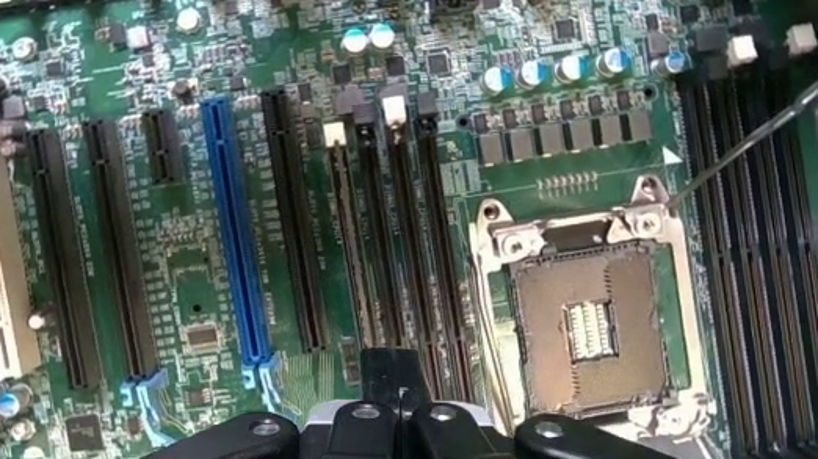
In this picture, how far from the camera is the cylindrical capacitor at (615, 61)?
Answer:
207 mm
